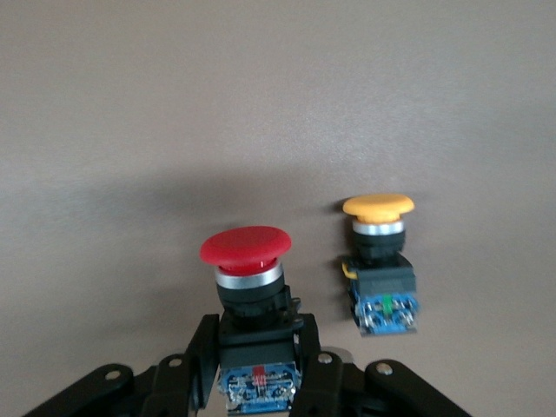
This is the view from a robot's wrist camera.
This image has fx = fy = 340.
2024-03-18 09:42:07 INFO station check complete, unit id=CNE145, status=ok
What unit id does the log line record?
CNE145
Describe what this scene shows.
Two push buttons with mushroom-shaped caps, one red and one yellow, are seen against a plain grey surface. Each has a silver ring, a dark body and a blue part at its base. Black gripper parts reach in from the bottom of the photo, on either side of the red button.
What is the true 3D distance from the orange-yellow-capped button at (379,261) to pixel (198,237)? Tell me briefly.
4.3 inches or so.
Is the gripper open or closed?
It looks closed around the red button.
